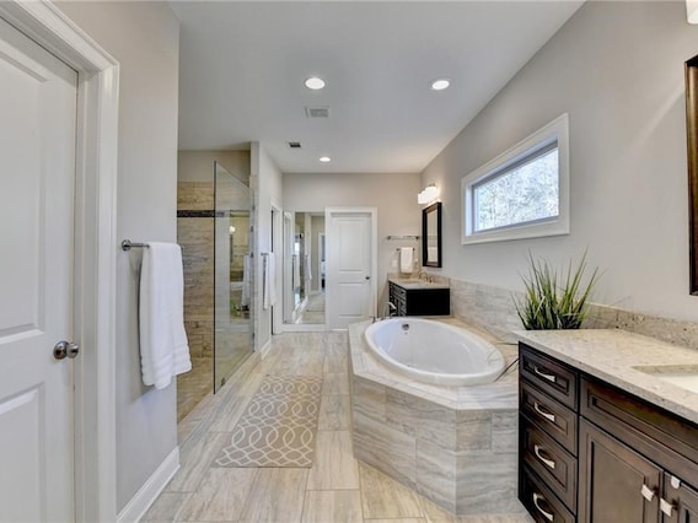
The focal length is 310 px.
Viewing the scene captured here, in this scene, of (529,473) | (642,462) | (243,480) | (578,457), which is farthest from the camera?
(243,480)

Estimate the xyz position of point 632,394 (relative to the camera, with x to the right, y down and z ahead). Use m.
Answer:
(0.82, 0.39, 0.86)

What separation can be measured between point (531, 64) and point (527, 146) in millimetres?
551

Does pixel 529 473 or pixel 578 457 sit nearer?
pixel 578 457

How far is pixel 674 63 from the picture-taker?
46.9 inches

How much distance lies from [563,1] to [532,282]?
5.29 feet

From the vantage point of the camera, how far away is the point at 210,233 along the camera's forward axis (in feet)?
12.4

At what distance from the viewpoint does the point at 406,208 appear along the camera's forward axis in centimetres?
506

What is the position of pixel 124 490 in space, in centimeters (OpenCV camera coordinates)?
(-98, 100, 138)

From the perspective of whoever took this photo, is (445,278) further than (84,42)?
Yes

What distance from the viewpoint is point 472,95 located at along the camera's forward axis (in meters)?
2.58

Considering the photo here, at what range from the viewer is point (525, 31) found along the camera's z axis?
1830 mm

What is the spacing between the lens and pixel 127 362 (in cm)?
141

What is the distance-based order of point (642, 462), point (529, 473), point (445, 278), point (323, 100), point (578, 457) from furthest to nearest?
point (445, 278) > point (323, 100) > point (529, 473) > point (578, 457) > point (642, 462)

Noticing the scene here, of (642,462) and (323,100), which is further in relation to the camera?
(323,100)

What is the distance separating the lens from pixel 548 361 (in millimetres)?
1225

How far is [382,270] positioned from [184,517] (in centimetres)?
396

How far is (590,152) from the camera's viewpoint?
1.62 meters

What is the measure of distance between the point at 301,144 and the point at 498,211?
2.37 m

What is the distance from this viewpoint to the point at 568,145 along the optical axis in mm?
1778

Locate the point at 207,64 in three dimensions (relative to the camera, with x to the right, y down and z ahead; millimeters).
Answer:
(-998, -1397, 2218)

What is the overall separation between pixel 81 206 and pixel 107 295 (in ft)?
1.16

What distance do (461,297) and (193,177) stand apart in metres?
3.64
